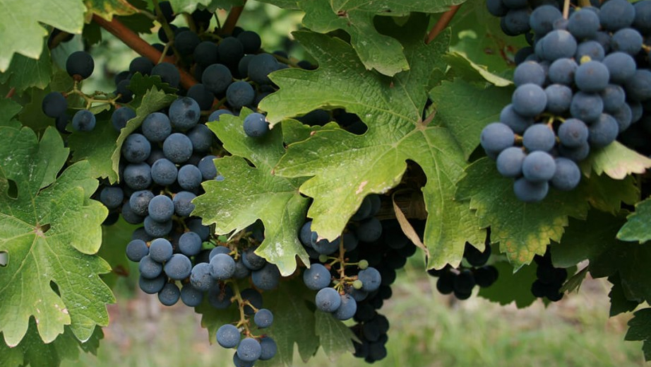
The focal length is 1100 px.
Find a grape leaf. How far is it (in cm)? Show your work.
Pixel: (378, 146)
Opposite edges: (295, 35), (474, 244)
Size in pixels = √((474 − 295)² + (244 − 35)²) = 275 px
True size ≈ 13.4 cm
Depth = focal length × true size ÷ size in pixels = 1100 × 13.4 ÷ 275 = 53.6 cm
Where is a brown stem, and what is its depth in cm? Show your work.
Pixel: (140, 46)
Opposite edges: (93, 14), (195, 83)
Size in pixels = √((195 − 93)² + (83 − 14)²) = 123 px
True size ≈ 6.9 cm
Depth = focal length × true size ÷ size in pixels = 1100 × 6.9 ÷ 123 = 61.7 cm
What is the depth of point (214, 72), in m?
0.60
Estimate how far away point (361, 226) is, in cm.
56.8
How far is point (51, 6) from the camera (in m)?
0.52
